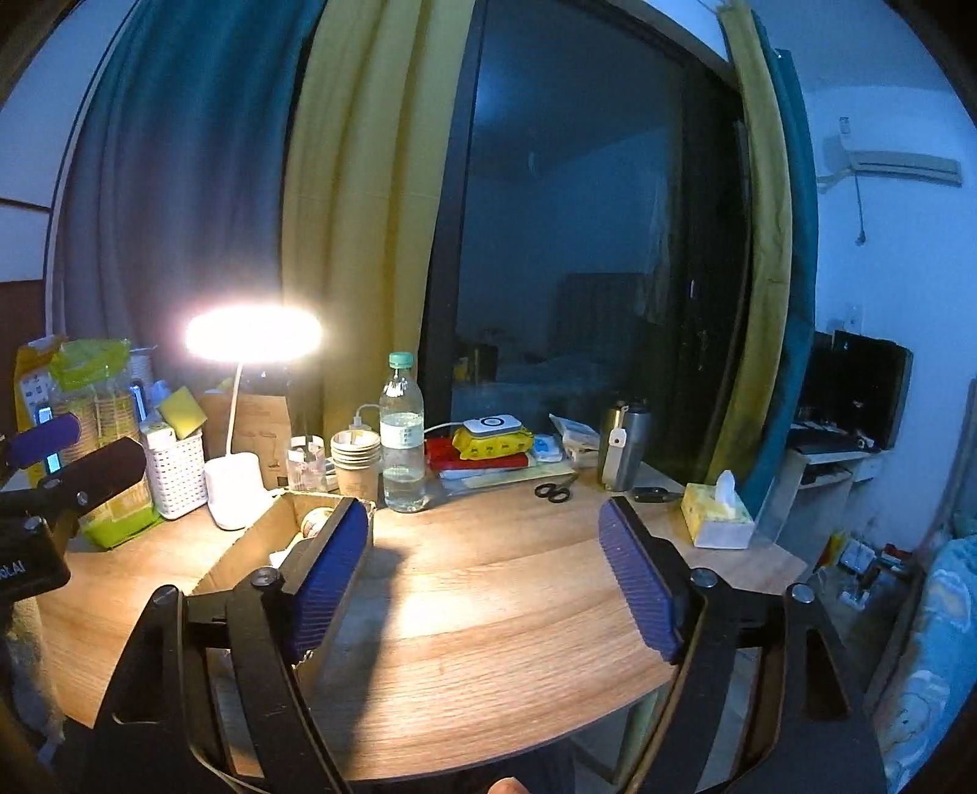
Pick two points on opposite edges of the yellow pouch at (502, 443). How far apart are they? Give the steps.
True span ≈ 14.5 cm
Edge pixels: (452, 443), (532, 444)
Span in pixels = √((532 - 452)² + (444 - 443)²) = 80 px
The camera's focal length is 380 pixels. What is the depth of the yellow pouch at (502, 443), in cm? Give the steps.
Distance from the camera = focal length × true span / span in pixels = 380 × 14.5 / 80 = 68.9 cm
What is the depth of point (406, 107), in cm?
50.7
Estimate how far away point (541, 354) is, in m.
0.925
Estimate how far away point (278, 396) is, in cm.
49.1
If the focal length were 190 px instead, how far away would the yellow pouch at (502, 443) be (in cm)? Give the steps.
Distance from the camera = focal length × true span / span in pixels = 190 × 14.5 / 80 = 34.4 cm
